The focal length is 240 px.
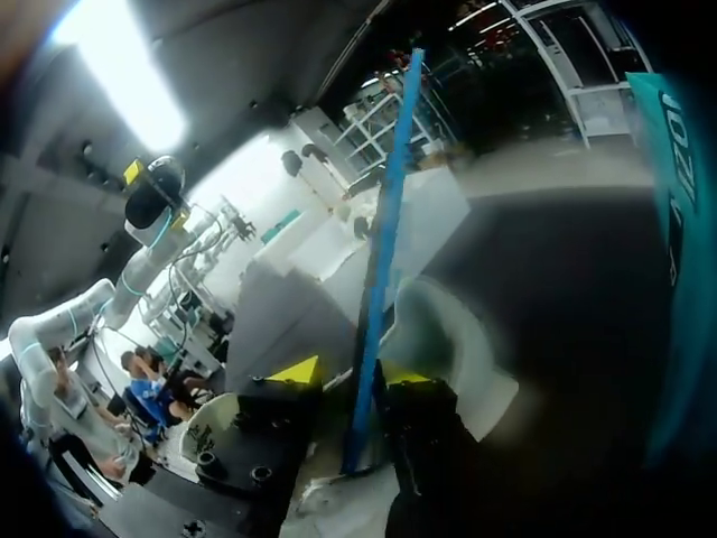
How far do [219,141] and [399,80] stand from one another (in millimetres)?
3533

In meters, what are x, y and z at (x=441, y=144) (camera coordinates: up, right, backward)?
(1.698, 1.221, -2.695)

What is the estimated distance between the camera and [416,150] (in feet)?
10.883

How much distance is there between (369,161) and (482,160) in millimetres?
2649

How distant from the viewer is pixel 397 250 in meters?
0.332

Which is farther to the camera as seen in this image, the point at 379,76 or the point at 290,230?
the point at 379,76

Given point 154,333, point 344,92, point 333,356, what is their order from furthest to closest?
point 344,92 → point 154,333 → point 333,356

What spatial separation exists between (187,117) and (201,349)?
334.7 centimetres

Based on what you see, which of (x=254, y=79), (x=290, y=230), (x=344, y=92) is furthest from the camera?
(x=344, y=92)

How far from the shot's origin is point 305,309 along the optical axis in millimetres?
547

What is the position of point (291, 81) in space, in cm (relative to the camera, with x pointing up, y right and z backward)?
(356.9, -112.1, -331.6)

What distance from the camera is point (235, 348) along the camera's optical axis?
705mm

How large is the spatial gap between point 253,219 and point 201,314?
1972 millimetres

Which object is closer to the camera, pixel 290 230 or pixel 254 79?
pixel 290 230

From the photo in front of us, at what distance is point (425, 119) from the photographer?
2.600m

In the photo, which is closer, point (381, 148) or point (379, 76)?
point (379, 76)

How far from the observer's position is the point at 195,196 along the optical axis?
12.022ft

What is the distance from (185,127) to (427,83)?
148.27 inches

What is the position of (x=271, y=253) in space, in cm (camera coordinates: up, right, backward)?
(6.9, -33.3, -95.2)

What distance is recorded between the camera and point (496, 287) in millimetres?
228

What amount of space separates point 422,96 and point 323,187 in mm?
2665

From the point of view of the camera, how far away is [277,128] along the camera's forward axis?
4092mm

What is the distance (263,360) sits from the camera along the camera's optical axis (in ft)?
1.585
